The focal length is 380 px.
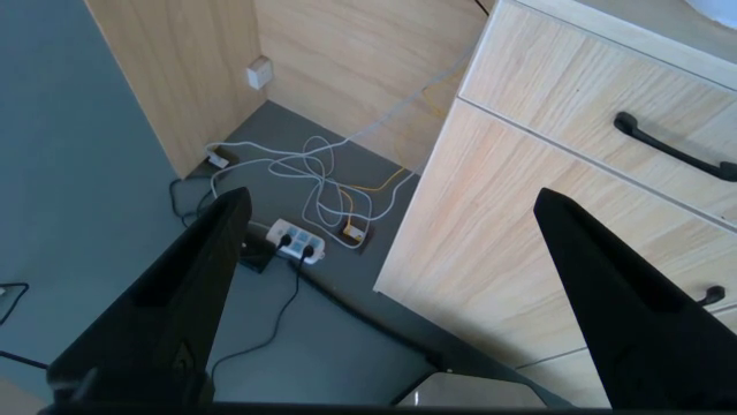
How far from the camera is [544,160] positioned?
45.6 cm

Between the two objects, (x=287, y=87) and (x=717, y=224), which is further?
(x=287, y=87)

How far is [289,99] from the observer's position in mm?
1236

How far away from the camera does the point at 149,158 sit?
44.63 inches

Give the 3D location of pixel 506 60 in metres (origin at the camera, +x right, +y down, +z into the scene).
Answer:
(0.139, -0.151, 0.386)

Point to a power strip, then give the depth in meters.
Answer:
(297, 240), 1.046 meters

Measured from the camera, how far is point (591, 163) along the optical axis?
1.404 feet

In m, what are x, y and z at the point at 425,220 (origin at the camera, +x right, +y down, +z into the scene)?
(0.099, 0.017, 0.658)

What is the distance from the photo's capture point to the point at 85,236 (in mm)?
989

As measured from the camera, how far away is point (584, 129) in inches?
15.89

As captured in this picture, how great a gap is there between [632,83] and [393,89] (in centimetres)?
71.4

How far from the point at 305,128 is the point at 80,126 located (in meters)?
0.679

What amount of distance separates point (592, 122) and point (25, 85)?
162.0 cm

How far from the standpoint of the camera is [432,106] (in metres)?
0.993

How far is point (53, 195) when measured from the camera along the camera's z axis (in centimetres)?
103.4

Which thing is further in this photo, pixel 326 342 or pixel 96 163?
pixel 96 163

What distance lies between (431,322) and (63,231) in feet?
3.242

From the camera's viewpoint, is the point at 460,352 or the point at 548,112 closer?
the point at 548,112
